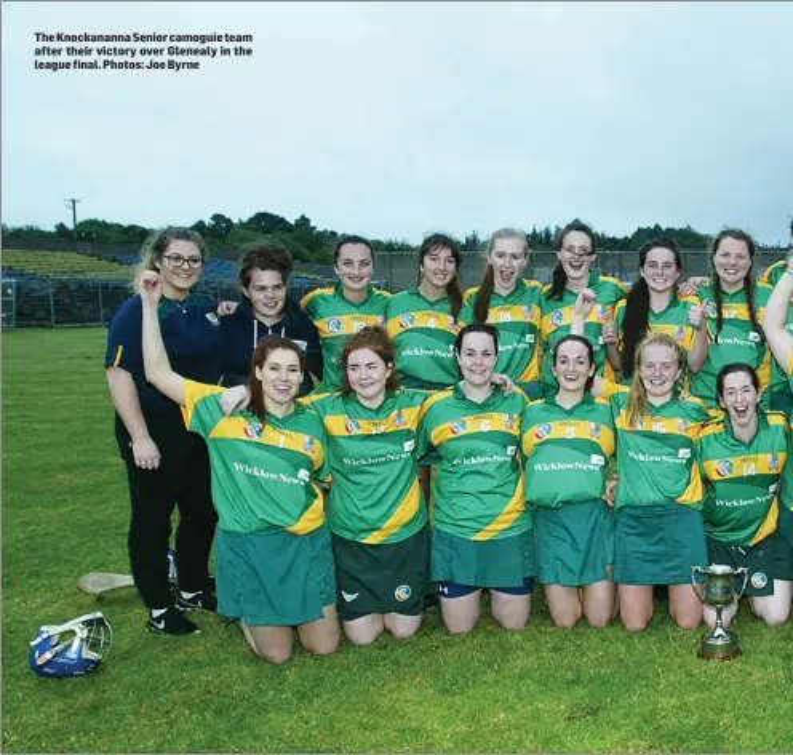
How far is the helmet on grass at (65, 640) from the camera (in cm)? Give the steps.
Edge pixels: (28, 659), (112, 637)
Physical size ~ 37.1 cm
Size in pixels = sqrt((112 - 28)**2 + (659 - 637)**2) = 87 px
Focal length ~ 870 px
Depth = focal length * physical size / size in pixels = 870 * 37.1 / 87 = 371.0 cm
